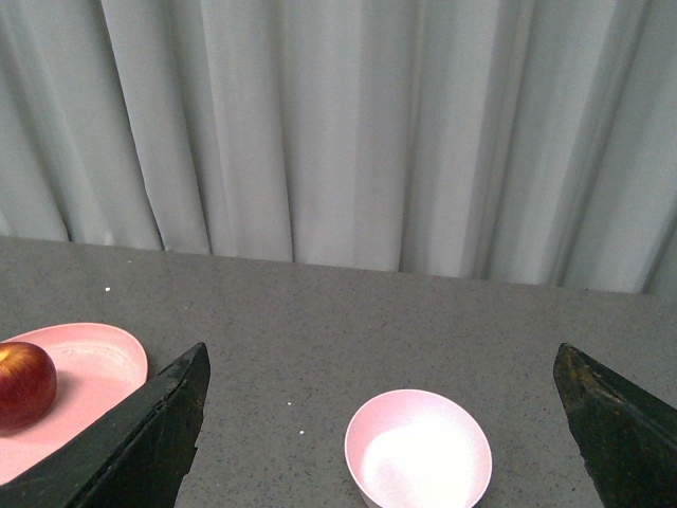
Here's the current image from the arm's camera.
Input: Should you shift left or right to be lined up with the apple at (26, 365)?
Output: left
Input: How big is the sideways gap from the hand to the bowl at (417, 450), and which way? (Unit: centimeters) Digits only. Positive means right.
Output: +6.7
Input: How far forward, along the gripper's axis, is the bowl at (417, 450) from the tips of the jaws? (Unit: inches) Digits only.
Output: 7.1
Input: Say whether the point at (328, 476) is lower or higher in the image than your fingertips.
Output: lower
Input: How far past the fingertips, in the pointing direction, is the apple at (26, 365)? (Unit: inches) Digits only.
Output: 8.8
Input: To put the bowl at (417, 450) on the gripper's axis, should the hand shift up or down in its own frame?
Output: down
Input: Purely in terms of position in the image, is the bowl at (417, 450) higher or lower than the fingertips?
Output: lower
